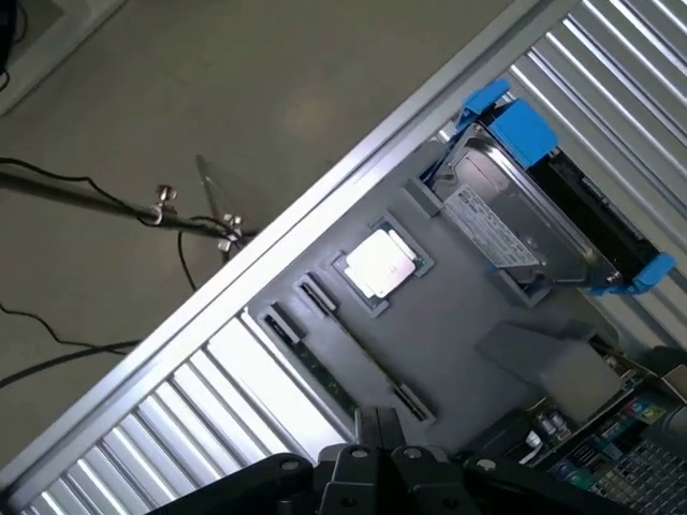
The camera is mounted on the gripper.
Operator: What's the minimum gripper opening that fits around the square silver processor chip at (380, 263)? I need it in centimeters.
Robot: 5.0 centimeters
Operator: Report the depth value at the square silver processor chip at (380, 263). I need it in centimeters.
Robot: 32.2 centimeters
